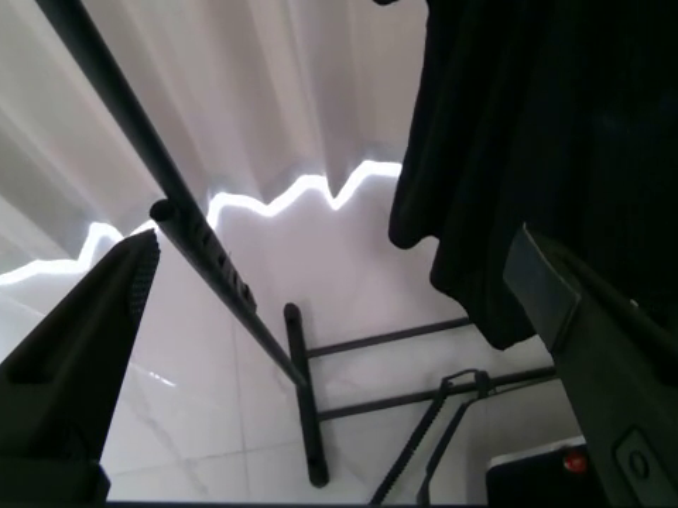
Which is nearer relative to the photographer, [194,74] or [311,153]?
[194,74]

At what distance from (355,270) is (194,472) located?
602 millimetres

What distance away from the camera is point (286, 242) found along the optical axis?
3.997 feet

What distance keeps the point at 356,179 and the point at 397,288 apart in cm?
33.6

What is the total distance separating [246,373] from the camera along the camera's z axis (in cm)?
107.0

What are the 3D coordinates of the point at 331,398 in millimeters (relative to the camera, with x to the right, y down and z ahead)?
(-19, 330, 1042)

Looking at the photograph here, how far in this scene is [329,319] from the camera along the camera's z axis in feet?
3.693

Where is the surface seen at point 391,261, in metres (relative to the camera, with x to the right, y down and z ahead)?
(0.133, 0.020, 1.189)

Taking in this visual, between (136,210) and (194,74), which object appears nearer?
(194,74)

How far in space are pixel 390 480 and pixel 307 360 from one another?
0.307 m

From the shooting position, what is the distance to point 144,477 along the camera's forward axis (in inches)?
37.85

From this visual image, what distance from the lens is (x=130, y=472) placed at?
0.965 m

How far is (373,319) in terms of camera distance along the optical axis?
112.4 cm

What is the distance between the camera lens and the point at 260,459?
982 millimetres

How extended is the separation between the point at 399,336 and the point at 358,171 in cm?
48.3

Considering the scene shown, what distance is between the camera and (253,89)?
99.1 centimetres

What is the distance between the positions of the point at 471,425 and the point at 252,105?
0.856 meters

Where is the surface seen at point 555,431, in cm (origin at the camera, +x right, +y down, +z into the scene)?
(45.0, 37.1, 99.2)

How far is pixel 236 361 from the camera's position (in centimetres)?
108.4

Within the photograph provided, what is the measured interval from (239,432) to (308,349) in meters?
0.245
